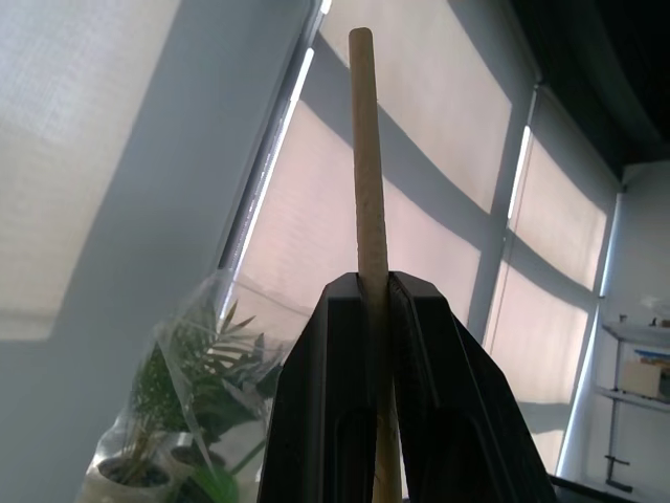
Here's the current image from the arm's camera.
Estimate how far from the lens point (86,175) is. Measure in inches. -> 25.6 inches
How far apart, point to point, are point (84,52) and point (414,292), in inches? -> 30.5 inches
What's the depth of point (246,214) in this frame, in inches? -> 35.0 inches
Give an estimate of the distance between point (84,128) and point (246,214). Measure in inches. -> 13.3 inches
